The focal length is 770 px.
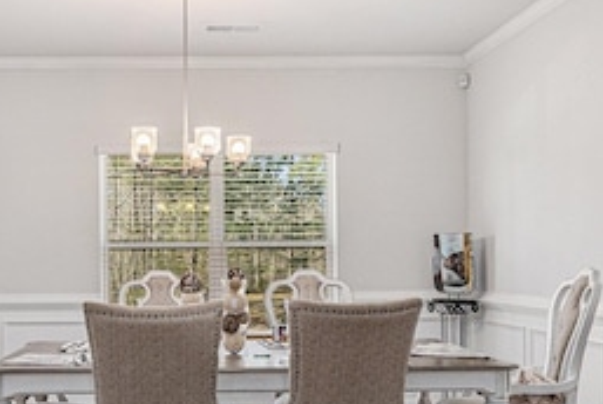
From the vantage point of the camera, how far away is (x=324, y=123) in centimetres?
606

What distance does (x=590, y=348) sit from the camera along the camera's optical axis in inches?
173

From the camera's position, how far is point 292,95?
6037mm

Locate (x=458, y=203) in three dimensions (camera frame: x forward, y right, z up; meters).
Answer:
(6.18, 1.16, -0.03)

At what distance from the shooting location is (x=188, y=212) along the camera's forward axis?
19.2ft

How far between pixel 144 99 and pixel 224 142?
0.69 m

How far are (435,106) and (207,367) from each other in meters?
3.92

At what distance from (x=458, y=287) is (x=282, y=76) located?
203cm

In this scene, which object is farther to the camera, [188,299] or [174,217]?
[174,217]

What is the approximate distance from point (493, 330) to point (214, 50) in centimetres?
280

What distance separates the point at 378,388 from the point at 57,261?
344 centimetres

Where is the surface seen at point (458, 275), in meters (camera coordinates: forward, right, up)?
(5.67, 1.08, -0.53)

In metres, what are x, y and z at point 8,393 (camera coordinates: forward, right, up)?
(2.96, -1.19, -0.78)

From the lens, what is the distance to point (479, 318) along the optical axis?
5.84 m

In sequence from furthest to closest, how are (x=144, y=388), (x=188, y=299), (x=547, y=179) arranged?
1. (x=547, y=179)
2. (x=188, y=299)
3. (x=144, y=388)

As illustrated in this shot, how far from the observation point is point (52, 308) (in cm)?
557

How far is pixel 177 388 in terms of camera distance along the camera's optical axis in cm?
272

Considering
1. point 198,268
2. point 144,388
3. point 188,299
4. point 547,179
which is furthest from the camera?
point 198,268

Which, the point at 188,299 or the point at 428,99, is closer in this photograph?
the point at 188,299

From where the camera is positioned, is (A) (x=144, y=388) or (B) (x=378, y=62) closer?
(A) (x=144, y=388)

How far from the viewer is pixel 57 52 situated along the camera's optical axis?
558 centimetres

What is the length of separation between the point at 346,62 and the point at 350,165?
78cm

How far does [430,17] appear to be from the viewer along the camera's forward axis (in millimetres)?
5230
